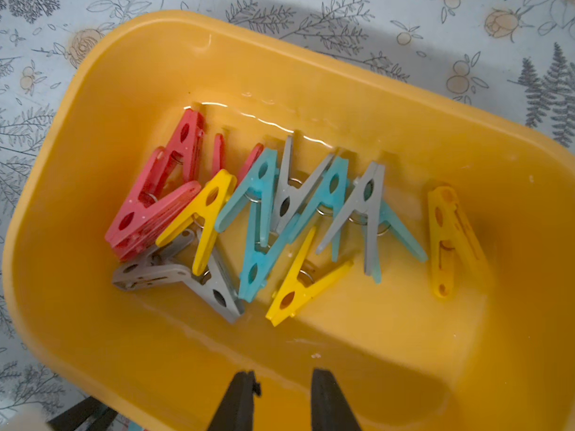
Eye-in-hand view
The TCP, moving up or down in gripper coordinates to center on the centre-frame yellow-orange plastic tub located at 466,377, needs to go 2.6 inches down.
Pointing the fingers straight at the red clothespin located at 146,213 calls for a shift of 3.1 inches to the left and 0.1 inches up.
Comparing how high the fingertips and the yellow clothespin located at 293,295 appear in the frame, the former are lower.
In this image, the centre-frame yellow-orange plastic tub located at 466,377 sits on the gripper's right.
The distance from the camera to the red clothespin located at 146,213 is 7.2 inches.
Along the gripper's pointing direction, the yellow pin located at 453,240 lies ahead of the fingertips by 3.2 inches.
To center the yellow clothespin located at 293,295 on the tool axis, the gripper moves 0.2 inches to the right and 1.4 inches down.
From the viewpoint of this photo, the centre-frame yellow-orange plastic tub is 6.8 inches away.
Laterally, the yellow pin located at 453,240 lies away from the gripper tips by 3.5 inches to the right.
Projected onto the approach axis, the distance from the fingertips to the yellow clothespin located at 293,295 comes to 3.2 inches.
